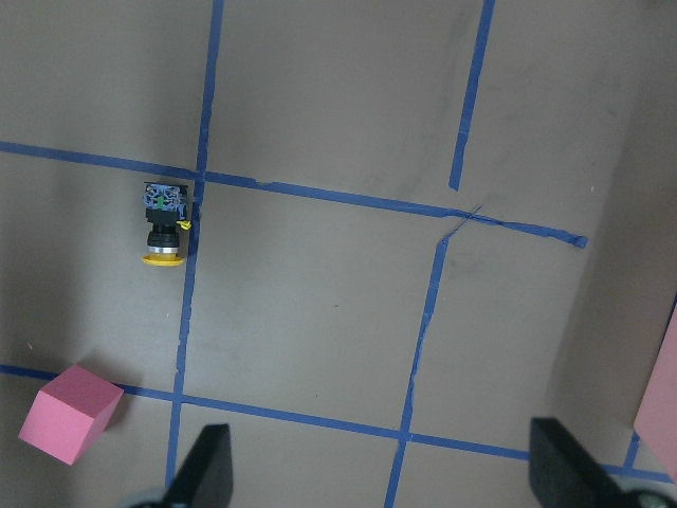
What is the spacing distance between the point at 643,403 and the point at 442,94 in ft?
1.189

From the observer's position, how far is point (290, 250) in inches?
19.10

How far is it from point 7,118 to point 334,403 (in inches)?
16.99

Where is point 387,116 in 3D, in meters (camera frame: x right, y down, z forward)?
(0.045, -0.129, 0.458)

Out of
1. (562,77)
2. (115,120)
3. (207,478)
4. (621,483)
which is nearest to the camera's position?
(207,478)

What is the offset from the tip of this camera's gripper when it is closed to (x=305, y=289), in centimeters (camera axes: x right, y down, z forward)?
(-4.7, -2.4, 33.1)

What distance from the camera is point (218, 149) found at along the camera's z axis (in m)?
0.472

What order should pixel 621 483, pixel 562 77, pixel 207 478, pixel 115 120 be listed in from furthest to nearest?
pixel 621 483 → pixel 115 120 → pixel 562 77 → pixel 207 478

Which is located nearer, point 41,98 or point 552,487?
point 552,487

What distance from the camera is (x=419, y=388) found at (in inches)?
19.77

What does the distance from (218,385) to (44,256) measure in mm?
221

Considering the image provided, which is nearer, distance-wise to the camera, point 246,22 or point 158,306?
point 246,22

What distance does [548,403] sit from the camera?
0.497m

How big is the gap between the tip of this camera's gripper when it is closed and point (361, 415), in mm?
366

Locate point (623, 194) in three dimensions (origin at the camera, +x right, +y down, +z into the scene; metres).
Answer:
(0.265, -0.058, 0.459)

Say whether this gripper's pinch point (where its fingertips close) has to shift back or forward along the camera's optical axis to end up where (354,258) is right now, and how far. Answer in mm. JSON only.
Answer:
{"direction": "forward", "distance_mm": 322}

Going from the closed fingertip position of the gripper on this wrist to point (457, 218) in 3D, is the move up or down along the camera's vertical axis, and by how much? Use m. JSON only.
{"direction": "up", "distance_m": 0.093}

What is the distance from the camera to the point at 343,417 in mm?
512

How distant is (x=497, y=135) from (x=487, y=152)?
1.8 cm

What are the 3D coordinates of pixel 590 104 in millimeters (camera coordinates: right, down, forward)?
(229, -138, 446)

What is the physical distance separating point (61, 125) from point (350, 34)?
292 mm

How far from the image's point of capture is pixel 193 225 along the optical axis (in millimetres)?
487

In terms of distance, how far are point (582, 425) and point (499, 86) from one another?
34.7 cm

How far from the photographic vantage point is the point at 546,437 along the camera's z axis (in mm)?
133

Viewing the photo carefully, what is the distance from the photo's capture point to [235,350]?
0.506 meters

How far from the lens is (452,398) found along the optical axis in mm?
502
